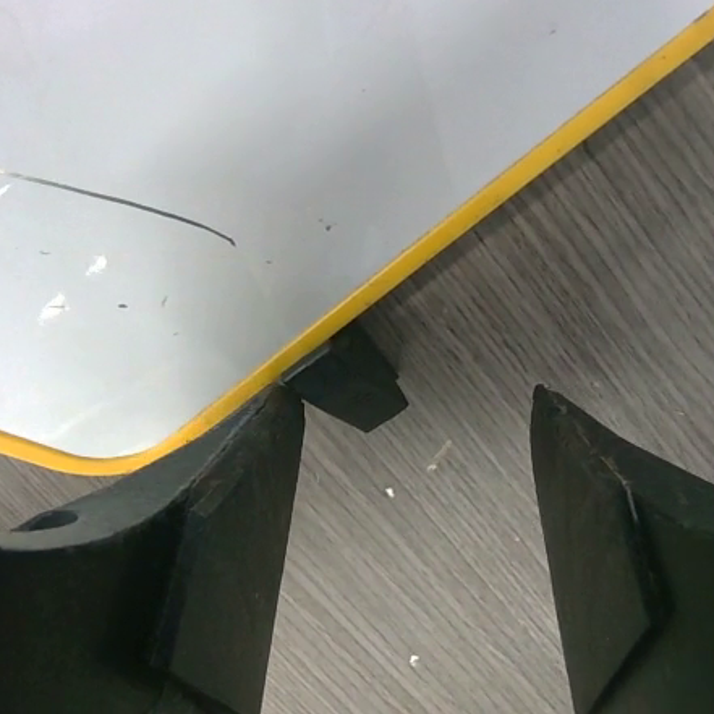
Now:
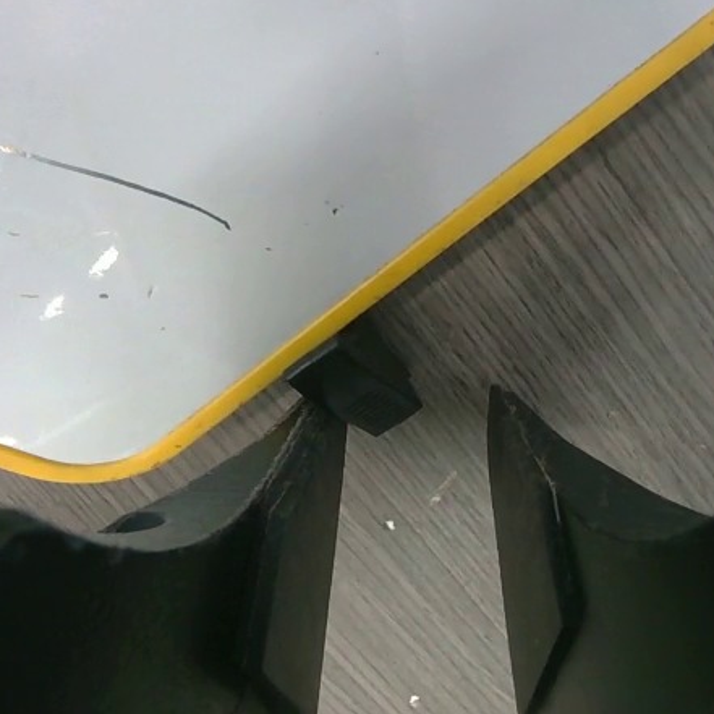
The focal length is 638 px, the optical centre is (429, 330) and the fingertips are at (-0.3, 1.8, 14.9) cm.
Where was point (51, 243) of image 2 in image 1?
[65, 260]
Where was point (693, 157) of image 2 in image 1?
[667, 144]
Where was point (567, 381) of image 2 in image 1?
[553, 353]
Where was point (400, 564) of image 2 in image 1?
[399, 529]
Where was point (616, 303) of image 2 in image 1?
[597, 279]
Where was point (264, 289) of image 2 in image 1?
[267, 293]
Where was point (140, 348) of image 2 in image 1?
[150, 351]
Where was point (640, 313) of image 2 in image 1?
[619, 287]
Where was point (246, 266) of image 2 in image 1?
[248, 278]
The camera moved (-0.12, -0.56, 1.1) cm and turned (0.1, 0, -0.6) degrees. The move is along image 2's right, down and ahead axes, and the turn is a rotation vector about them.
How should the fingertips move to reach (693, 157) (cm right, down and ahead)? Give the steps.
Same point in image 1: (667, 144)
Lens distortion: small
Corrected for the turn = (667, 144) rotated by (-0.1, 0, 0.6) degrees = (669, 148)
Disparity in x = 669 - 693 = -24 px
Pixels from centre = 669 - 429 = 240 px
Depth = (focal length * move right - pixels from centre * move ahead) / disparity = (638 * (-0.12) - 240 * 1.1) / (-24) = (-76.56 - 264) / (-24) = -340.56 / (-24) = 14.2 cm
Right of the camera = (x - centre x) * depth / focal length = (693 - 429) * 14.2 / 638 = 5.9 cm
Down from the camera = (y - centre y) * depth / focal length = (157 - 330) * 14.2 / 638 = -3.9 cm
From the fingertips = (right, down, depth) - fingertips = (5.9, -3.9, 14.2) - (-0.3, 1.8, 14.9) = (6.2, -5.7, -0.7) cm
Between the fingers? no
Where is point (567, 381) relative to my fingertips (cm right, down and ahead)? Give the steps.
Same point in image 1: (553, 353)
Lens distortion: small
Corrected for the turn = (553, 353) rotated by (-0.1, 0, 0.6) degrees = (553, 355)
Disparity in y = 355 - 381 = -26 px
Pixels from centre = 355 - 330 = 25 px
Depth = (focal length * move down - pixels from centre * move ahead) / disparity = (638 * (-0.56) - 25 * 1.1) / (-26) = (-357.28 - 27.5) / (-26) = -384.78 / (-26) = 14.8 cm
Right of the camera = (x - centre x) * depth / focal length = (567 - 429) * 14.8 / 638 = 3.2 cm
Down from the camera = (y - centre y) * depth / focal length = (381 - 330) * 14.8 / 638 = 1.2 cm
From the fingertips = (right, down, depth) - fingertips = (3.2, 1.2, 14.8) - (-0.3, 1.8, 14.9) = (3.5, -0.6, -0.1) cm
Between the fingers? maybe
